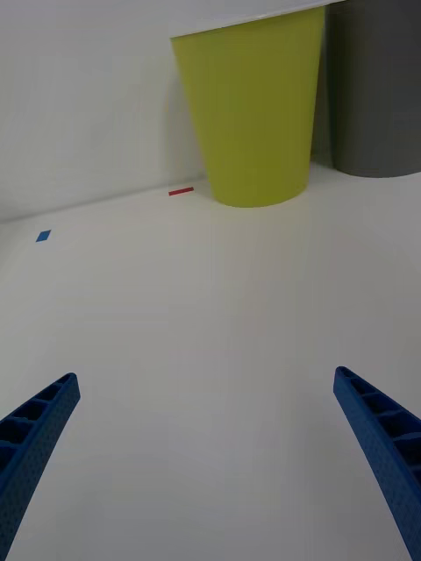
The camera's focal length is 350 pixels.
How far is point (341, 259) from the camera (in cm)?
38.3
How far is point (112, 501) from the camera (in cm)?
22.1
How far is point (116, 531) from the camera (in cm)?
20.7
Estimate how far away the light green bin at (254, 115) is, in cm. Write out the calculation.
Physical size ≈ 23.1 cm
Edges: (247, 22), (284, 201)
Size in pixels = sqrt((284 - 247)^2 + (201 - 22)^2) = 183 px
Depth = focal length * physical size / size in pixels = 350 * 23.1 / 183 = 44.2 cm
